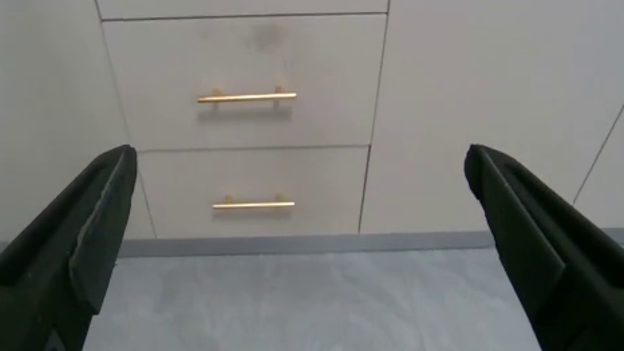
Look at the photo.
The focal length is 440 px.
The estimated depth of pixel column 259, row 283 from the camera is 88 cm.
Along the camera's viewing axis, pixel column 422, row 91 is 70 cm out.
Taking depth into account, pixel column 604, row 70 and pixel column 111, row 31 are 74 cm apart.
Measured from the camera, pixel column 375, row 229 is 87 cm away.
